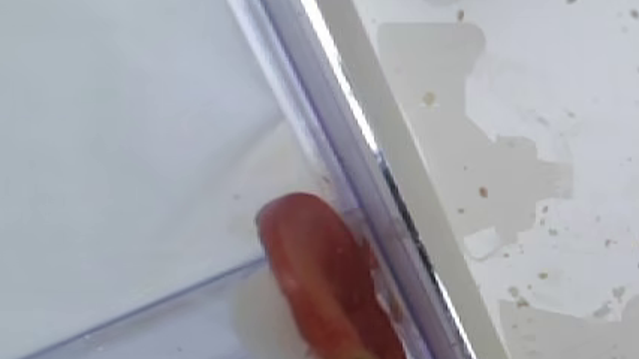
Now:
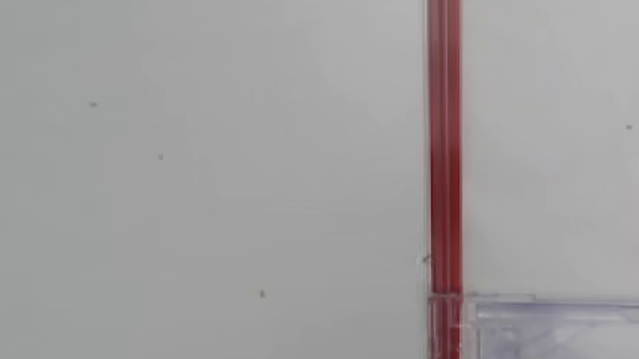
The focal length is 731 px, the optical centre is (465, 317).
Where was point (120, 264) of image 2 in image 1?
out of view
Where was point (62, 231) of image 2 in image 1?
out of view
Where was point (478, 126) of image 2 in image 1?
out of view
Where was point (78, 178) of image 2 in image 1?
out of view
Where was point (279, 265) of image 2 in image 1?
out of view
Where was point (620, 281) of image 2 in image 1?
[51, 321]
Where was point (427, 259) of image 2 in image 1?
out of view
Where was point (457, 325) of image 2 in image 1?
out of view
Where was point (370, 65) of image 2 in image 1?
out of view
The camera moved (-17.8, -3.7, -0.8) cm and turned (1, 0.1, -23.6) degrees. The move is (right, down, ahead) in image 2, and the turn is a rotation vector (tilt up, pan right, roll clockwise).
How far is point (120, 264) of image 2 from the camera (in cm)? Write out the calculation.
Same point in image 1: out of view, so can't triangulate
Estimated depth ~ 26.3 cm
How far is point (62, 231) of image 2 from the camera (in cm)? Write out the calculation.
Same point in image 1: out of view, so can't triangulate
Estimated depth ~ 26.1 cm
